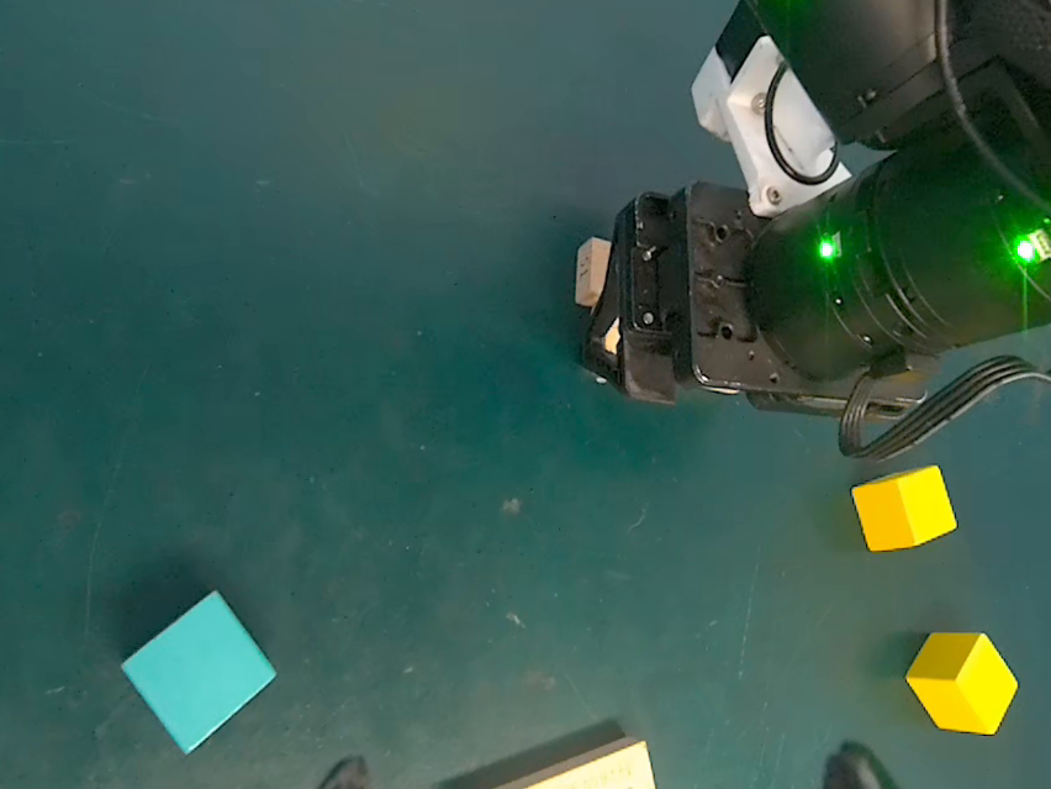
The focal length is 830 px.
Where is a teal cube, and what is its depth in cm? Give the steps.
Position in the image: (200, 671)
Endpoints: (165, 628), (233, 714)
Span in pixels = √((233 − 165)² + (714 − 628)²) = 110 px
Actual span ≈ 3.0 cm
Depth = focal length × actual span / span in pixels = 830 × 3.0 / 110 = 22.6 cm
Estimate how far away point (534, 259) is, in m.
0.357
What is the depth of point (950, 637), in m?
0.394
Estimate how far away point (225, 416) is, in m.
0.283
